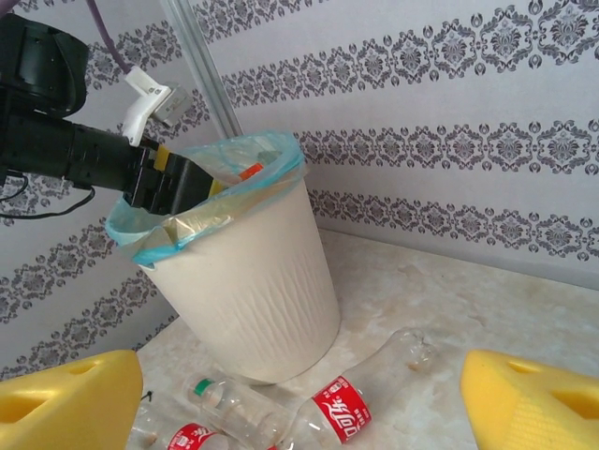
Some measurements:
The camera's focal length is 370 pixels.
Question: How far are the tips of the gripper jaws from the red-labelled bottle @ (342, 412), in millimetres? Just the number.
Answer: 368

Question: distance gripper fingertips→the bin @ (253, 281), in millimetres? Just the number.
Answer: 348

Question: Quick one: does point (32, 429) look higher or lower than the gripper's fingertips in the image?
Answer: lower

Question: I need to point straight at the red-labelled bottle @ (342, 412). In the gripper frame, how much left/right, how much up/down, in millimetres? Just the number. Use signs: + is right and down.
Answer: (48, 295)

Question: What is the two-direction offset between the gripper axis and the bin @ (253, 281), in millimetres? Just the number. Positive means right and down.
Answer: (-54, 173)

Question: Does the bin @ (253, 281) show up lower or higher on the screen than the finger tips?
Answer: higher

